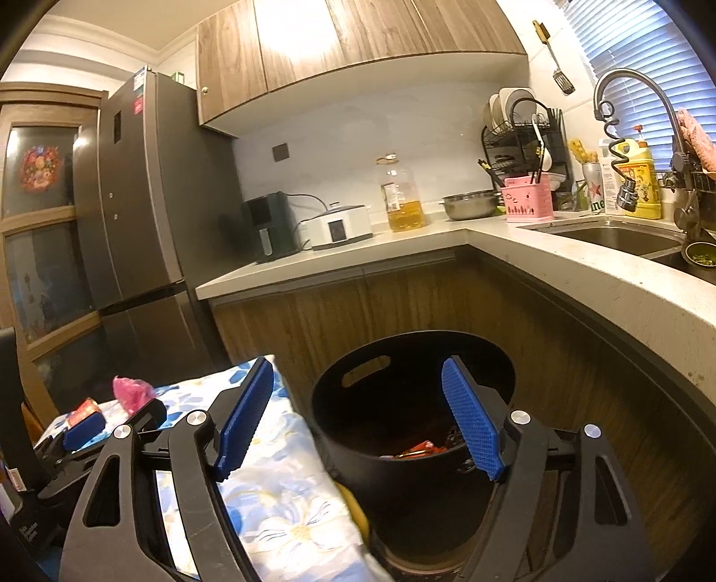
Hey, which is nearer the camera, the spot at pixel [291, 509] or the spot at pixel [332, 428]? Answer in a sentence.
The nearer to the camera, of the spot at pixel [291, 509] and the spot at pixel [332, 428], is the spot at pixel [291, 509].
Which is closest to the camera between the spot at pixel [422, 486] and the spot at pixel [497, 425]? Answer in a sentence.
Weighing the spot at pixel [422, 486] against the spot at pixel [497, 425] for camera distance, the nearer is the spot at pixel [497, 425].
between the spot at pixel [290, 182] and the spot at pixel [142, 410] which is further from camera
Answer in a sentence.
As for the spot at pixel [290, 182] and the spot at pixel [142, 410], the farther away is the spot at pixel [290, 182].
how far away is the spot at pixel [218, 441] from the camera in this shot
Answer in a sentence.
The spot at pixel [218, 441] has a depth from the camera of 6.7 centimeters.
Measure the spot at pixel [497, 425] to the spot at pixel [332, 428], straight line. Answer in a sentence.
The vector from the spot at pixel [497, 425] to the spot at pixel [332, 428] has a length of 28.1 centimeters.
